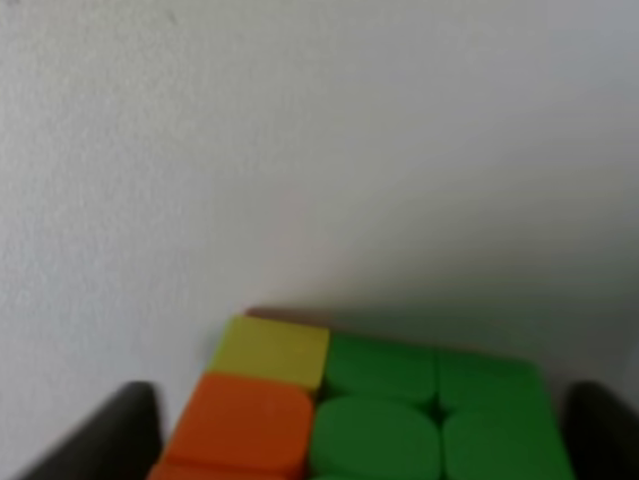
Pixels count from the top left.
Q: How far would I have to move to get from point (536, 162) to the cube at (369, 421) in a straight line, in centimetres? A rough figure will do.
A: 5 centimetres
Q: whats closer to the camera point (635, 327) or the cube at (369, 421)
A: the cube at (369, 421)
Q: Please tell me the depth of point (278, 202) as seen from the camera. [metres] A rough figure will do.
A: 0.12 metres
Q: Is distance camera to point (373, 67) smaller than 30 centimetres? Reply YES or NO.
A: YES
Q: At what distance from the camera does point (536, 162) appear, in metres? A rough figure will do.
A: 0.12 metres
